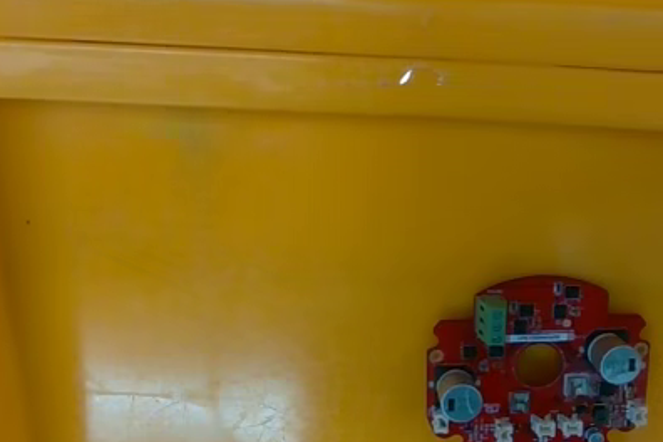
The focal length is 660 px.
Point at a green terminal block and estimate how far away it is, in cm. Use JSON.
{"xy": [491, 315], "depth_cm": 25.3}
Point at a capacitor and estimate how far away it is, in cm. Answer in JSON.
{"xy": [610, 355], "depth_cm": 25.0}
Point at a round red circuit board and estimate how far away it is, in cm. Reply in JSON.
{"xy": [529, 377], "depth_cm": 27.1}
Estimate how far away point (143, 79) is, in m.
0.171
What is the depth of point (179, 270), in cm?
25.8
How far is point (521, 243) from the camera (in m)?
0.255
